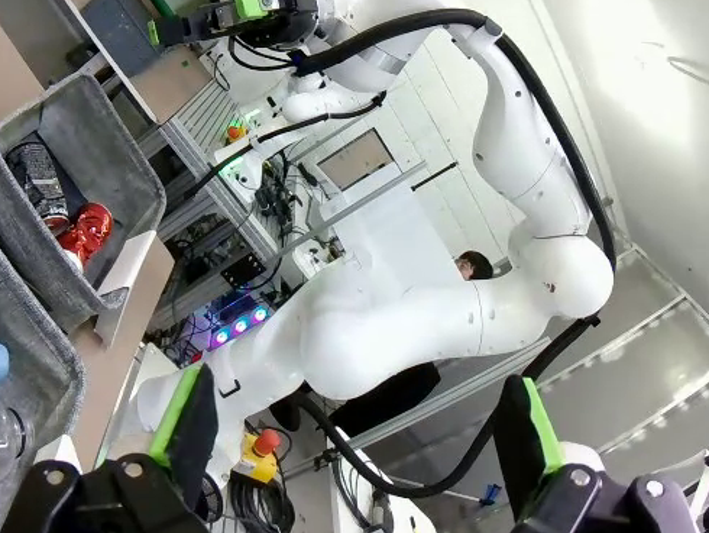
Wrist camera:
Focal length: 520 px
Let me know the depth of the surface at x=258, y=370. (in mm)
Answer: 700 millimeters
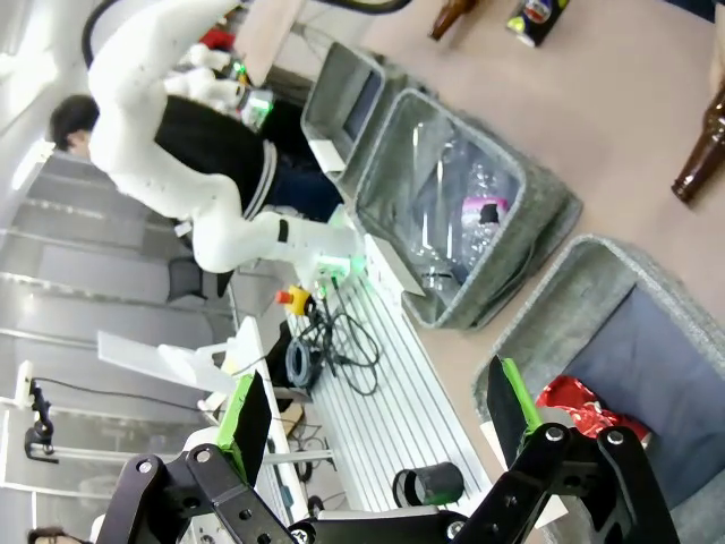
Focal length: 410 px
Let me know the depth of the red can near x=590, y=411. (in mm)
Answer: 347 millimeters
